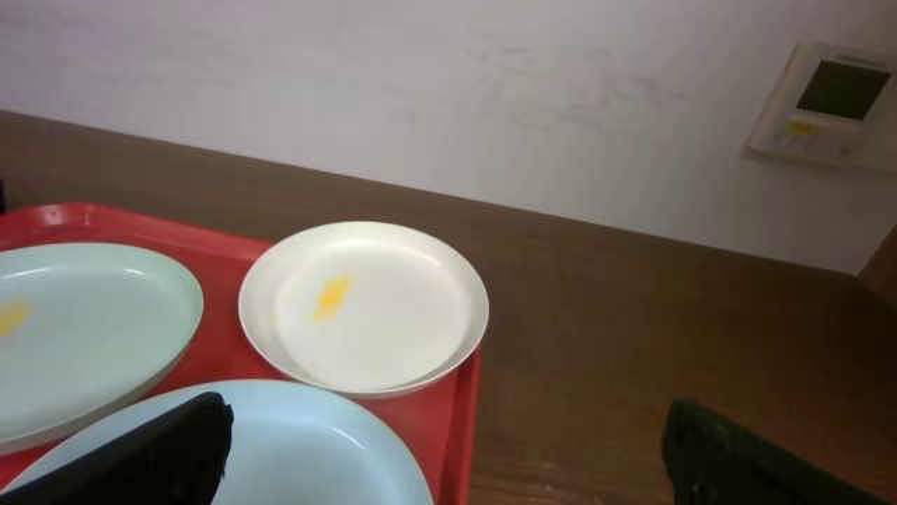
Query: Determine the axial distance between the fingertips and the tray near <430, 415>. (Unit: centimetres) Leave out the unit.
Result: 15.2
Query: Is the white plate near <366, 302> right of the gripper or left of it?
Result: left
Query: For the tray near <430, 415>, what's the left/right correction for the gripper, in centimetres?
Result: left by 1.0
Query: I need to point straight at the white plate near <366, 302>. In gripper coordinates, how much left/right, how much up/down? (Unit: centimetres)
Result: left by 6.5, then down by 12.0
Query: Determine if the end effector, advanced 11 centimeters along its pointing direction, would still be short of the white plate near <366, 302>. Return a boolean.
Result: true
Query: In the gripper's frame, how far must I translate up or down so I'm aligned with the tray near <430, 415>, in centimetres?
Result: down by 14.9
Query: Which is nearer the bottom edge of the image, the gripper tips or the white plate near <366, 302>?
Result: the gripper tips
